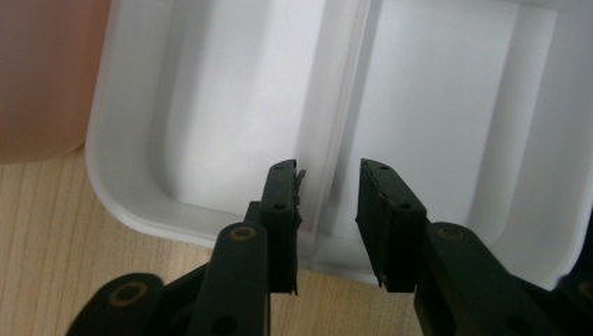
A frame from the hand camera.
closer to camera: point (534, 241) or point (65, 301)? Point (534, 241).
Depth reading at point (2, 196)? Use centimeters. 12.8 centimetres.
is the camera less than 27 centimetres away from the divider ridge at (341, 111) Yes.
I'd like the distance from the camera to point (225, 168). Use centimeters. 12.4 centimetres.
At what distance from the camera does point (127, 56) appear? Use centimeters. 10.5 centimetres.
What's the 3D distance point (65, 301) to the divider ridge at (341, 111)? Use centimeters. 14.2 centimetres.
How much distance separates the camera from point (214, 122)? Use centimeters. 12.3 centimetres.
